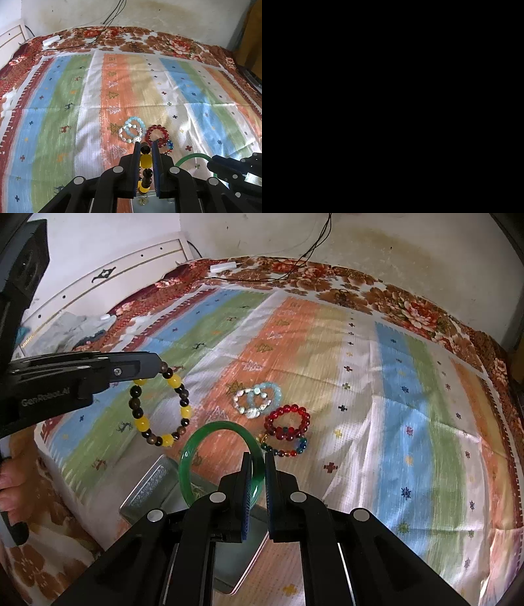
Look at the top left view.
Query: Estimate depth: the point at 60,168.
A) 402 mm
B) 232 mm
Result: B
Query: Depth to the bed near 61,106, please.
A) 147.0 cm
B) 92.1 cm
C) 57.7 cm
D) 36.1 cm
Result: D
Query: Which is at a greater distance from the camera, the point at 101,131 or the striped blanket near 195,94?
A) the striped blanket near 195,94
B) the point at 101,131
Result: A
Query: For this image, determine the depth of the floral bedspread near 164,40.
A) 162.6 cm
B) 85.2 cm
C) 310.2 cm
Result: B
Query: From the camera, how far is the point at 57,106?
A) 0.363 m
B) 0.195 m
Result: A
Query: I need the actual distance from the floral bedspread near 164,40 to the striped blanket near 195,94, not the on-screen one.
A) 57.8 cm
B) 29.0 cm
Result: A
